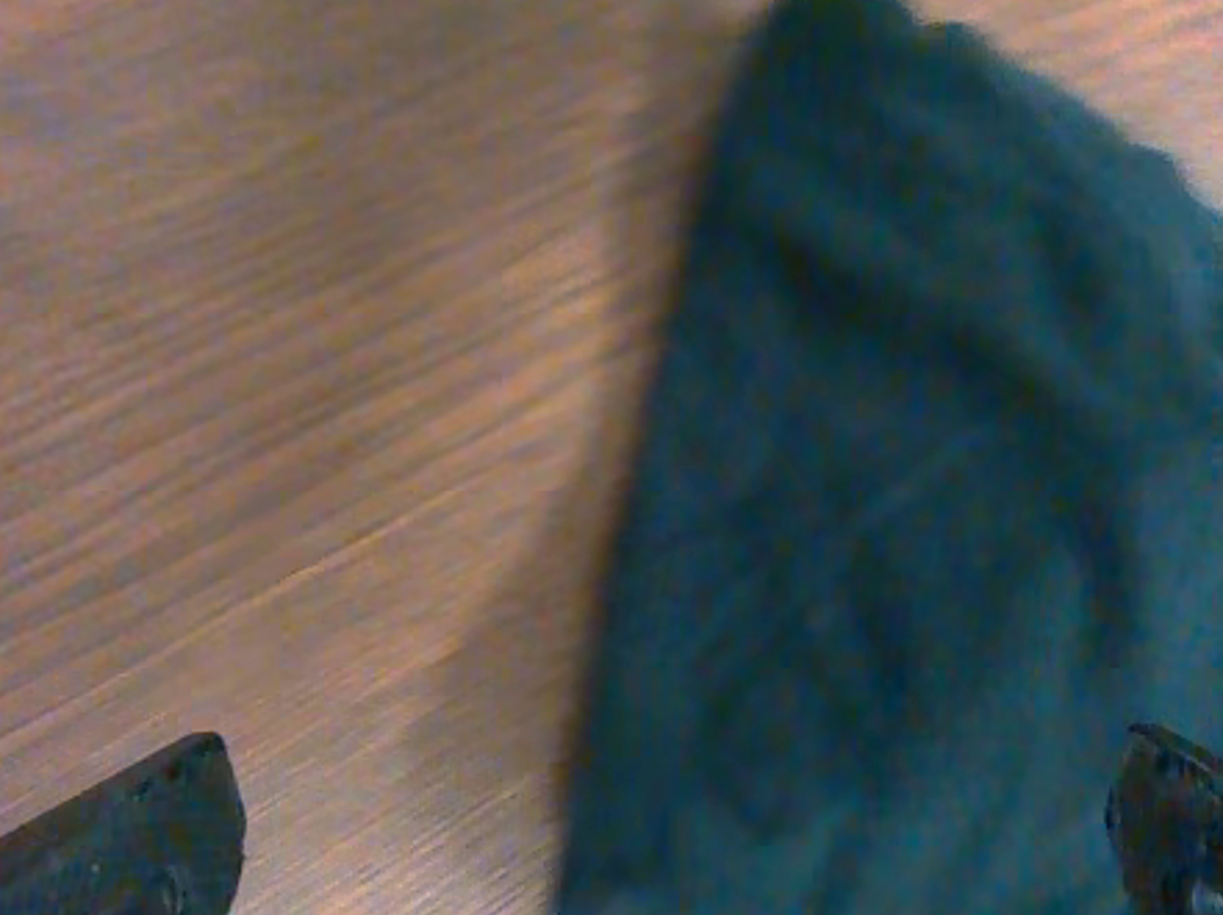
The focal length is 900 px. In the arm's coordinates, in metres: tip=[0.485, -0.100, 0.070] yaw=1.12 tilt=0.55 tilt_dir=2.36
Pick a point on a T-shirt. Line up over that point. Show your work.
T-shirt: at (1010, 539)
Where the gripper would land: (595, 661)
Gap right in the picture ~ 0.080 m
Gap up in the picture ~ 0.024 m
Picture right, in the arm's axes = (cos(yaw), sin(yaw)) = (cos(1.12), sin(1.12)) = (0.436, 0.900)
Picture up, in the arm's axes = (-sin(yaw), cos(yaw)) = (-0.900, 0.436)
Move = gap right * picture right + gap up * picture up = 0.080 * (0.436, 0.900) + 0.024 * (-0.900, 0.436) = (0.013, 0.082) m
Target = tip + move = (0.485, -0.100) + (0.013, 0.082) = (0.498, -0.018) m
Length of the move = sqrt(0.013**2 + 0.082**2) = 0.083 m
Lined up before moving (within 0.02 m)? 0.083 >= 0.02, so no
